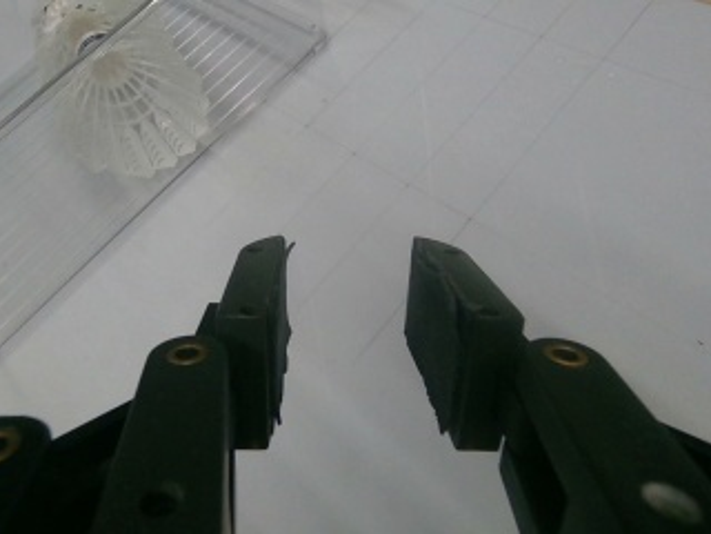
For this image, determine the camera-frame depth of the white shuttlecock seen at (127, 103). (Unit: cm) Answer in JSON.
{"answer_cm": 24.5}
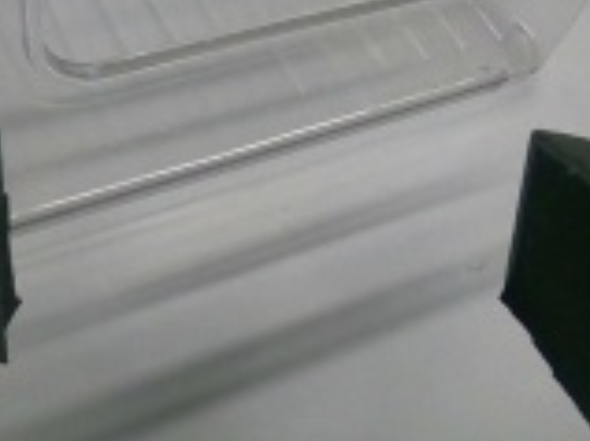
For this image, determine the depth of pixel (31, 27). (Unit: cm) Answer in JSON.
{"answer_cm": 16.6}
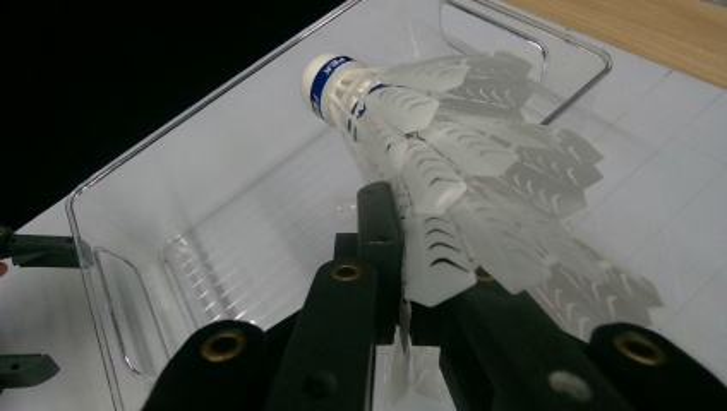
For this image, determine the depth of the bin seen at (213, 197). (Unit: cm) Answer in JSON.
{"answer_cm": 29.3}
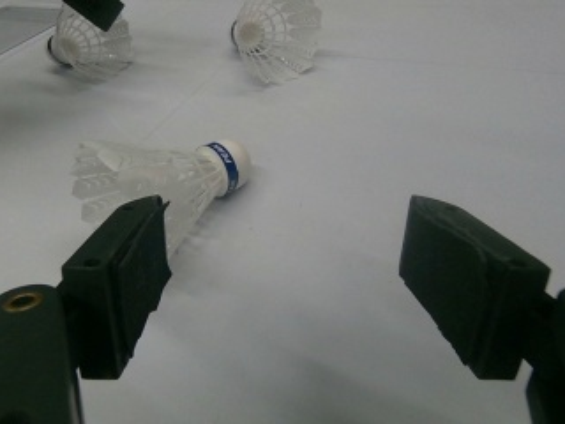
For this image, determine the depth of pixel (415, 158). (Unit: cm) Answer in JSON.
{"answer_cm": 20.2}
